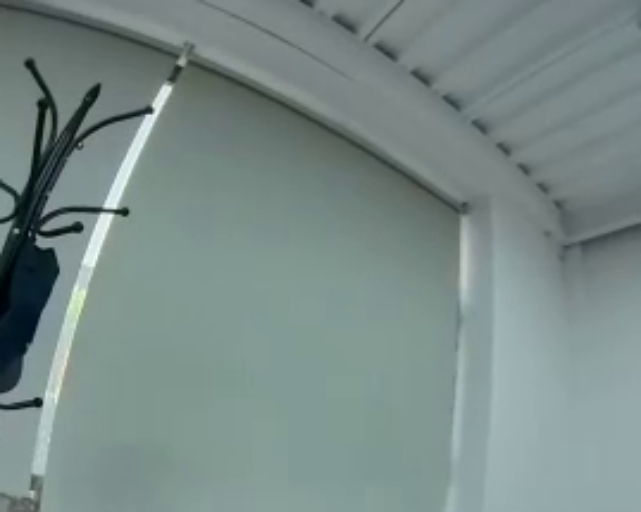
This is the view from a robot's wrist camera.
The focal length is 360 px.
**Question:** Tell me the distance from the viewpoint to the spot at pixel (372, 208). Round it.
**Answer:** Roughly 1.8 m

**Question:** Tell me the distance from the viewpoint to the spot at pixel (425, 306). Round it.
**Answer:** Roughly 1.8 m

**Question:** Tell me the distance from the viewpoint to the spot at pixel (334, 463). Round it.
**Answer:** Roughly 1.2 m

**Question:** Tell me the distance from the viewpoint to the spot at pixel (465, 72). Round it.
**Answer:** Roughly 1.8 m

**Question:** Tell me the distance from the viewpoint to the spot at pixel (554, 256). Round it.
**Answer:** Roughly 2.4 m

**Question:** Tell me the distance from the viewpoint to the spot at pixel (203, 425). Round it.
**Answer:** Roughly 1.1 m

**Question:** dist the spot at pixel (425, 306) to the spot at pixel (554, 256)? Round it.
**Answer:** Roughly 1.4 m

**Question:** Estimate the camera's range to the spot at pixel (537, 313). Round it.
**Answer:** Roughly 2.0 m

